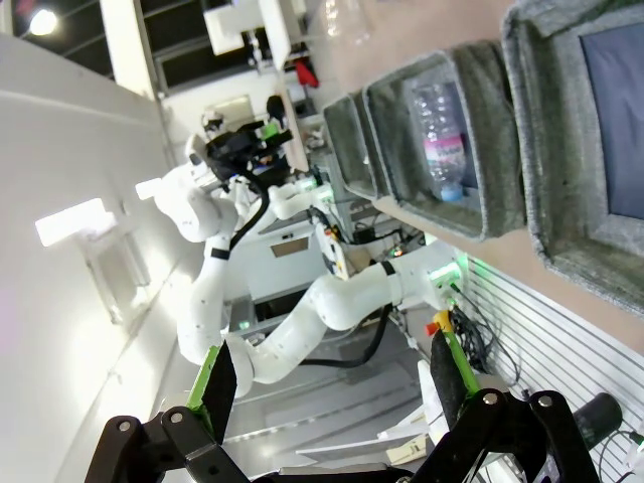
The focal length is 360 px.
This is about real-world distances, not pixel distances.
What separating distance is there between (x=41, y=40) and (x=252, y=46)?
3192 millimetres

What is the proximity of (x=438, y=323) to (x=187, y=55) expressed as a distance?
6108 mm

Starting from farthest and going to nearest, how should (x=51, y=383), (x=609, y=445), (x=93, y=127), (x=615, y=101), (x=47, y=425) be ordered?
(x=93, y=127) > (x=51, y=383) > (x=47, y=425) > (x=609, y=445) > (x=615, y=101)

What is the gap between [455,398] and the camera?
0.346ft

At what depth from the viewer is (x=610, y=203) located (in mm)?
250

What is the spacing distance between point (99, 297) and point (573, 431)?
294.2 cm

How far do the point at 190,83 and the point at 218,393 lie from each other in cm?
639.9

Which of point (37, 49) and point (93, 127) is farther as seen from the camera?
point (93, 127)

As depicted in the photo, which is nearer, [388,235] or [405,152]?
[405,152]

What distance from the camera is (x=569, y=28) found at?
0.211 metres

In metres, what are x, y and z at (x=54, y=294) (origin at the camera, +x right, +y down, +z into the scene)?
(-1.673, 0.274, 1.887)

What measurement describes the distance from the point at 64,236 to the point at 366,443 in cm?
244.5

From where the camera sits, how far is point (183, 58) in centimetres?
533.5

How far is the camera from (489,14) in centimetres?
31.8

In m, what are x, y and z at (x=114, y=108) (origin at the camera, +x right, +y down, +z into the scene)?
(-2.519, -1.752, 3.780)

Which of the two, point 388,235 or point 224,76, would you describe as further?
point 224,76

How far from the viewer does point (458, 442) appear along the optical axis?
0.078 m

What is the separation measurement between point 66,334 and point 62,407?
1.608 feet

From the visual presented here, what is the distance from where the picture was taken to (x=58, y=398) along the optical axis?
1.558 meters

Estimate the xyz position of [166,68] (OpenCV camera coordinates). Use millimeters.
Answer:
(-2609, -3104, 5356)

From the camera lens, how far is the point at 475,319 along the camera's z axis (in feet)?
2.952

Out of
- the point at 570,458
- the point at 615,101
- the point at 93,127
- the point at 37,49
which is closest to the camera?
the point at 570,458

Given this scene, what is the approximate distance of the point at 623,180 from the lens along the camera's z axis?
8.98 inches
